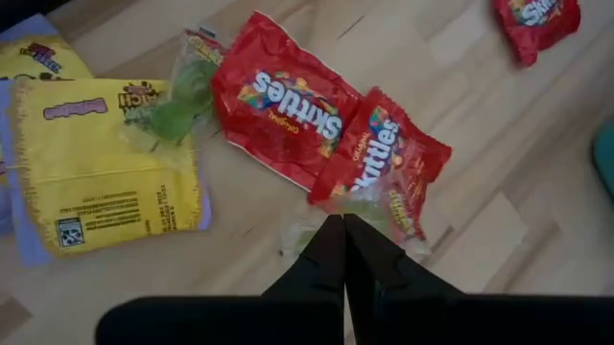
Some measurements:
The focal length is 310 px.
The range from the camera to the surface at (204, 81) is 6.3 inches.
Out of the surface at (102, 245) and the surface at (249, 35), the one further from the camera is the surface at (249, 35).
In camera coordinates, the surface at (573, 257) has a depth of 9.7 inches.
The range from the camera to the surface at (566, 206) is 9.7 inches.
From the lens, the surface at (311, 149) is about 7.1 inches away.
From the surface at (102, 245) to the surface at (311, 149) it is 4.5 inches.
The real-world distance between the surface at (573, 257) and the surface at (566, 206) is approximately 1.6 inches.
